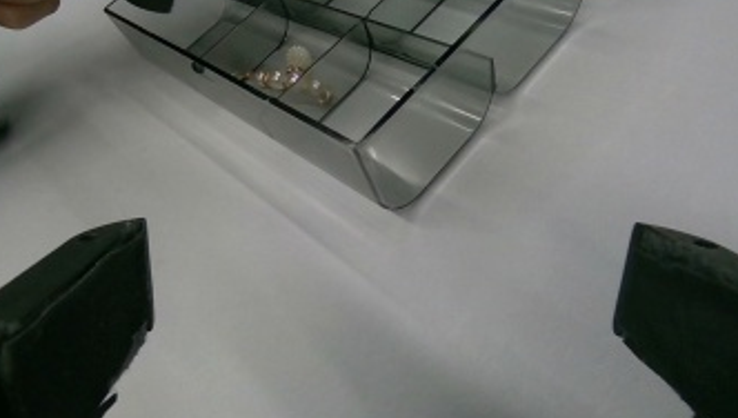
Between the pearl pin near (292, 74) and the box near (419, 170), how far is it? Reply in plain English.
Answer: Estimated: 3.8 inches.
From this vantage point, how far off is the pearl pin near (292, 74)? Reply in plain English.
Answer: That's 8.9 inches.
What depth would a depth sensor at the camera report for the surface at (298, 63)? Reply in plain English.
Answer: About 8.9 inches from the camera.
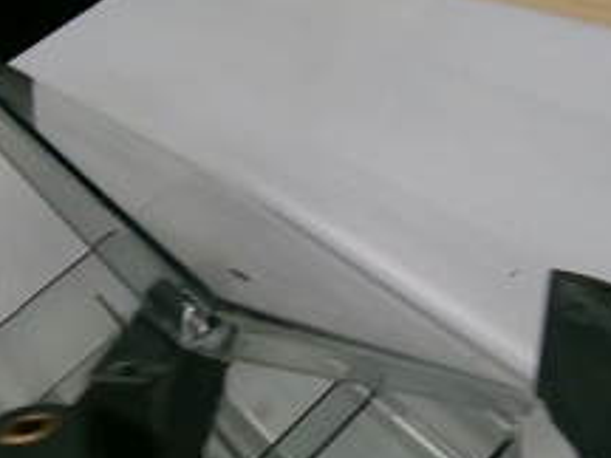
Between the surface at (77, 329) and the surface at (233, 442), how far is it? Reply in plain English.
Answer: Estimated: 3.7 inches.
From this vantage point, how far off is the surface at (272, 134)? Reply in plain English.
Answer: That's 14.2 inches.
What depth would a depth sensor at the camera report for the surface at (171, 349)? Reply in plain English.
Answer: About 3.1 inches from the camera.
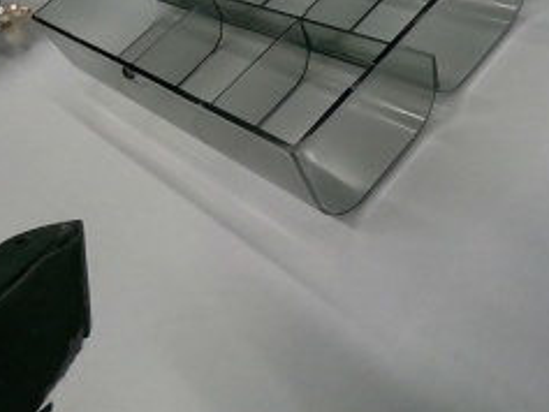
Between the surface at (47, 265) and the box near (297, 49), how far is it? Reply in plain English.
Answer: Estimated: 6.7 inches.
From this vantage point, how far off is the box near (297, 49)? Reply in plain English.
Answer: That's 8.6 inches.
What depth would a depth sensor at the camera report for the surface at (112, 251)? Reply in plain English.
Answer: About 7.9 inches from the camera.
